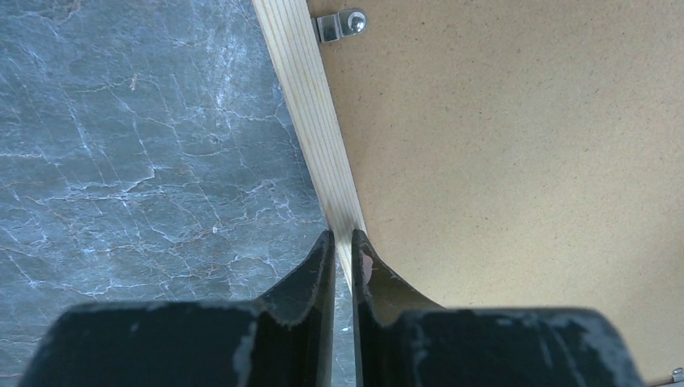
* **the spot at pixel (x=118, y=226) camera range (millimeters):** 160
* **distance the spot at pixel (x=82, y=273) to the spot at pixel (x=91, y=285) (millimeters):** 8
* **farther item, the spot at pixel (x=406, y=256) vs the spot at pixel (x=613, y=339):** spot at pixel (x=406, y=256)
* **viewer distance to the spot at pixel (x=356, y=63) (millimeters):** 128
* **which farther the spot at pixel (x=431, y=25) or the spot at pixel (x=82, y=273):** spot at pixel (x=82, y=273)
